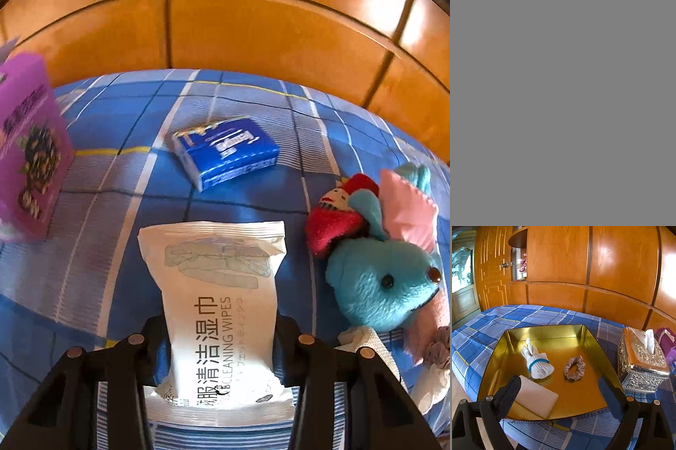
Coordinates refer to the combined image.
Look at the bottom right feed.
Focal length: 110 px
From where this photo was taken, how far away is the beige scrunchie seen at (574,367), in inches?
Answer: 10.4 inches.
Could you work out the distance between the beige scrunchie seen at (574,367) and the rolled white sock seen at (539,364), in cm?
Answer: 9.6 centimeters.
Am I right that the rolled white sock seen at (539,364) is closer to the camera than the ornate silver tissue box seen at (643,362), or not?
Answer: Nope.
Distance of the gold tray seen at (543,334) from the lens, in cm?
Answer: 35.6 centimeters.
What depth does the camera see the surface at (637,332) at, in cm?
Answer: 19.9 centimeters.
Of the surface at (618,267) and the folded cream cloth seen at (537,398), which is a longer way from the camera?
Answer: The surface at (618,267).
